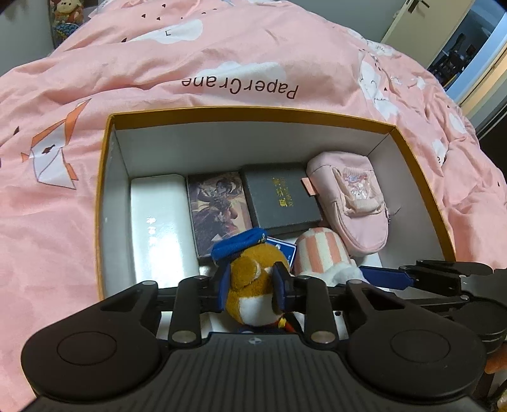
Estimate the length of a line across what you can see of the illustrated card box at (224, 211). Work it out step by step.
Actual span ≈ 5.6 cm
Edges: (191, 217), (247, 208)
Span in pixels = √((247 − 191)² + (217 − 208)²) = 57 px
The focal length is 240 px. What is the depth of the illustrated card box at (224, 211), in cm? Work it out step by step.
Depth = focal length × actual span / span in pixels = 240 × 5.6 / 57 = 23.6 cm
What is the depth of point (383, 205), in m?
0.259
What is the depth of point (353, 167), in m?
0.258
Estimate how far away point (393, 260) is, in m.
0.268
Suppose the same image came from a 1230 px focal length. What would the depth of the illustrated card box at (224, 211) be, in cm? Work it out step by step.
Depth = focal length × actual span / span in pixels = 1230 × 5.6 / 57 = 120.8 cm
